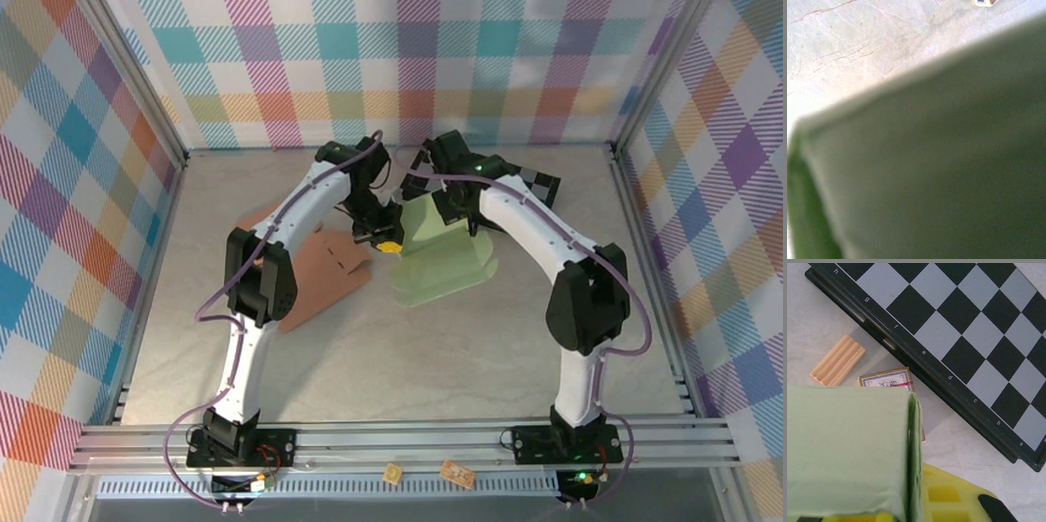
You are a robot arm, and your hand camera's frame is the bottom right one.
<question>How far is the ridged tan block at pixel (839, 360) laterally from where the fingertips are, in centimetres? No need to be exact.</question>
<answer>7 centimeters left</answer>
<question>Current distance from fingertips to the chessboard at pixel (963, 334), in centimetres? No need to be exact.</question>
<answer>Around 19 centimeters</answer>
<question>What is the fingertip distance to the banded card pack at pixel (888, 378), in centimetres? No need to be exact.</question>
<answer>Around 15 centimeters</answer>
<question>Looking down the gripper's axis, how far ahead of the tips is the ridged tan block at pixel (839, 360), in centimetres? No need to be exact.</question>
<answer>Around 15 centimeters</answer>
